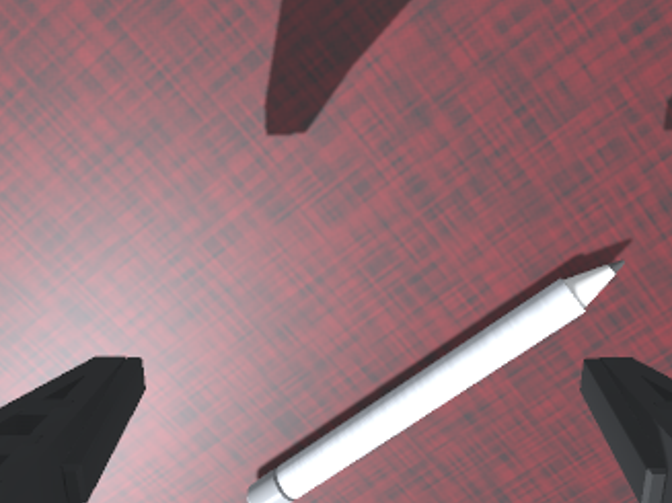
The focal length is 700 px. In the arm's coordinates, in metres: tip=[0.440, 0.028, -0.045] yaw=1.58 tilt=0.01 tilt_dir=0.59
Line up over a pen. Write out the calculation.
Pen: at (430, 389)
Spot straight below the gripper: (360, 264)
Offset right in the picture ≈ 0.014 m
Offset up in the picture ≈ -0.024 m
Picture right, in the arm's axes = (cos(yaw), sin(yaw)) = (cos(1.58), sin(1.58)) = (-0.009, 1.000)
Picture up, in the arm's axes = (-sin(yaw), cos(yaw)) = (-1.000, -0.009)
Move = offset right × picture right + offset up × picture up = 0.014 × (-0.009, 1.000) + (-0.024) × (-1.000, -0.009) = (0.024, 0.014) m
Goal = tip + move = (0.440, 0.028) + (0.024, 0.014) = (0.464, 0.042) m
Length of the move = √(0.024² + 0.014²) = 0.028 m
Lined up already (within 0.02 m)? 0.028 ≥ 0.02, so no
